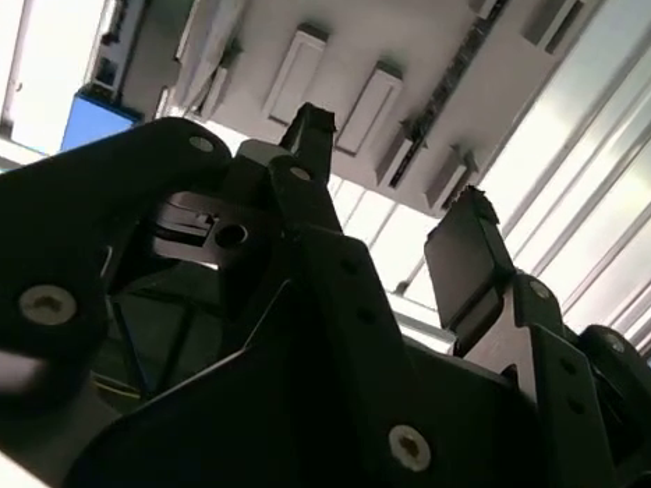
the tabletop slats near (636, 158) camera depth: 34.0 centimeters.
pixel (184, 428) camera range: 6.5 centimeters.
shallower of pixel (614, 20) and pixel (215, 425): Pixel (215, 425).
camera depth of pixel (399, 4): 28.8 centimeters.
3D dist the tabletop slats near (636, 158) to pixel (184, 428): 35.7 centimeters.
